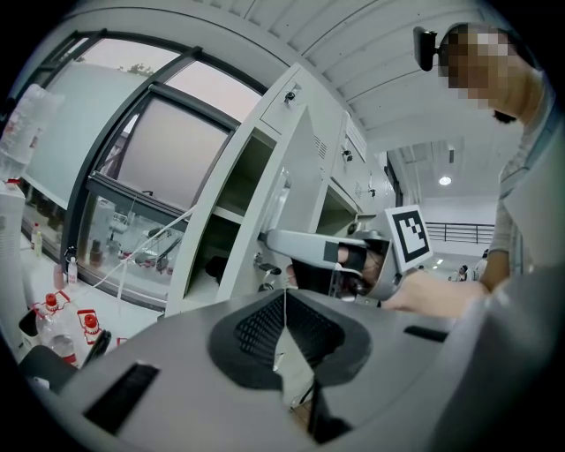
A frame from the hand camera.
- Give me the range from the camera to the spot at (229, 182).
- 0.626 meters
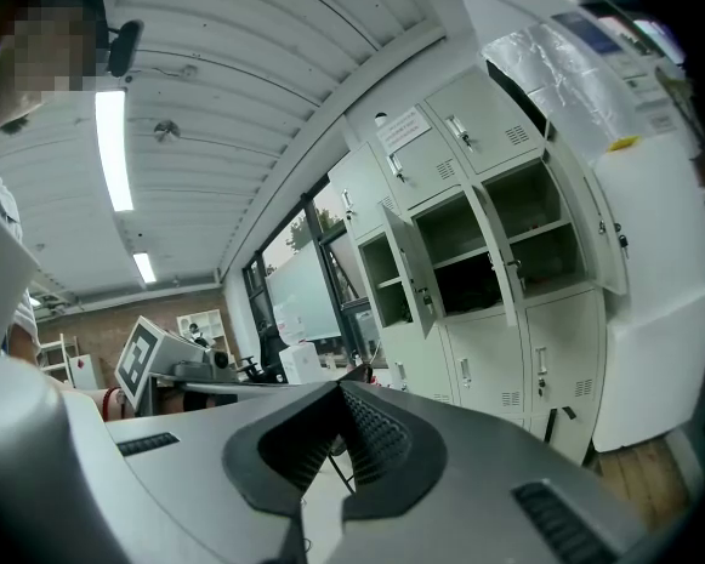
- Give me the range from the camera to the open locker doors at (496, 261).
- 0.361 meters
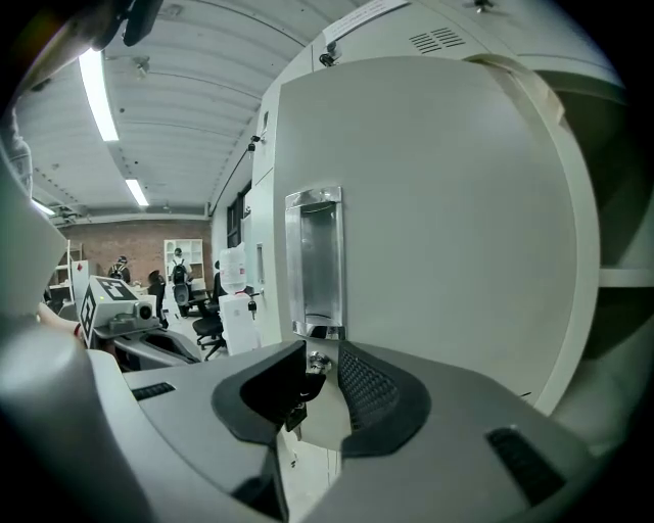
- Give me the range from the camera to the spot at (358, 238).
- 0.107 meters
